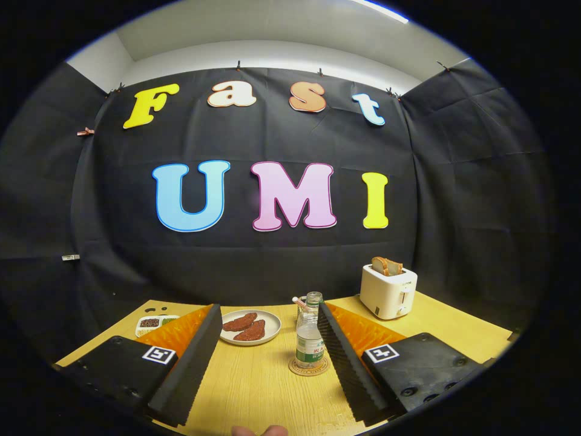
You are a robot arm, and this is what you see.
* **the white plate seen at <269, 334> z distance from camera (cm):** 46
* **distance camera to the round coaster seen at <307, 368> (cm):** 30
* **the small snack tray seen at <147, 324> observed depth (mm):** 399
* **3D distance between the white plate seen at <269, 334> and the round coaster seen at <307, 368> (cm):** 19
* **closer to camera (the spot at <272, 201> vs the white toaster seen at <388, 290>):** white toaster seen at <388, 290>
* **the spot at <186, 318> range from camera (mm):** 103
